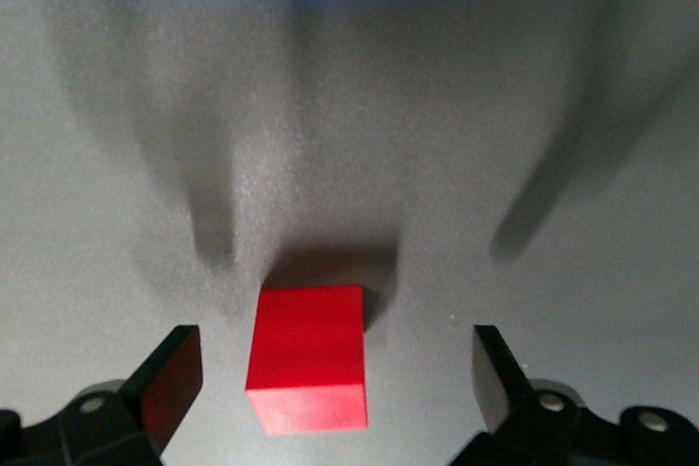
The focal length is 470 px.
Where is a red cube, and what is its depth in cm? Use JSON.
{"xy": [304, 386], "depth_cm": 13.6}
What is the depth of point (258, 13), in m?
0.097
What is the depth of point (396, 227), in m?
0.143
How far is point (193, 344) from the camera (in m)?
0.146
